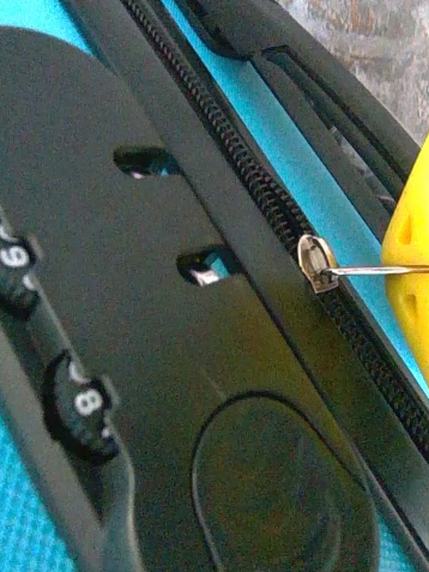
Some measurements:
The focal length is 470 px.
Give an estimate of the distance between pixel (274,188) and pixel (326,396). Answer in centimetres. 4 centimetres
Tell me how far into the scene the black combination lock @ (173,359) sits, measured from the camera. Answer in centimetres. 5 centimetres
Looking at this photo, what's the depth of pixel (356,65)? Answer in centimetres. 18 centimetres
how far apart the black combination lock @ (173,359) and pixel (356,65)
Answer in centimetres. 17 centimetres
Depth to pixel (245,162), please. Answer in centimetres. 8 centimetres
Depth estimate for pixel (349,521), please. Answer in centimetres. 6 centimetres
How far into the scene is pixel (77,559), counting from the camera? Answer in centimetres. 4 centimetres
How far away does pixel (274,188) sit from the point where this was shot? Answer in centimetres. 8 centimetres
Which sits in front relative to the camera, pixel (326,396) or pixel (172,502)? pixel (172,502)
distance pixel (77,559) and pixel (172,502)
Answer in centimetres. 1 centimetre
